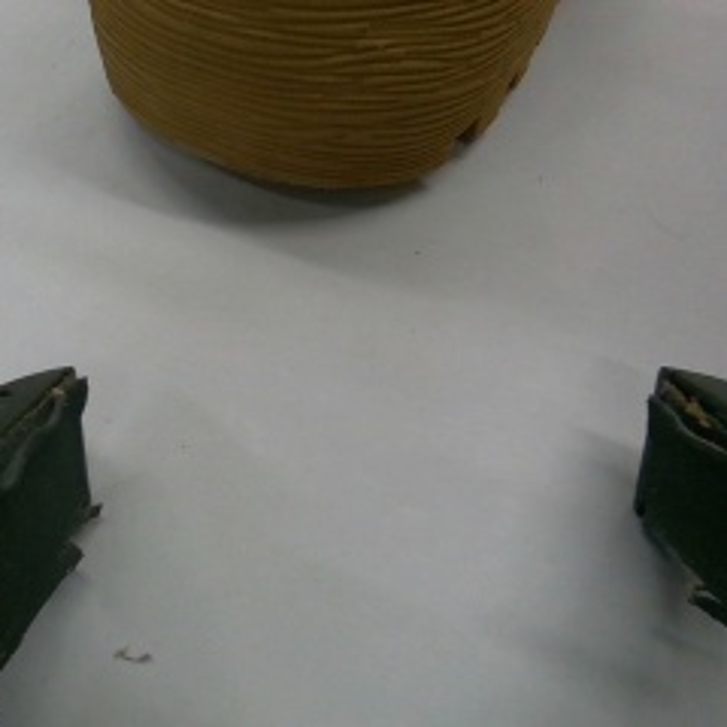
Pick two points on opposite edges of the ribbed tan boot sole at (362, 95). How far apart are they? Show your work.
Physical size ≈ 7.4 cm
Edge pixels: (116, 95), (507, 95)
Size in pixels = 507 − 116 = 391 px
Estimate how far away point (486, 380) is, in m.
0.112
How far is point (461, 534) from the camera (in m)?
0.099
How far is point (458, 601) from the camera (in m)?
0.095
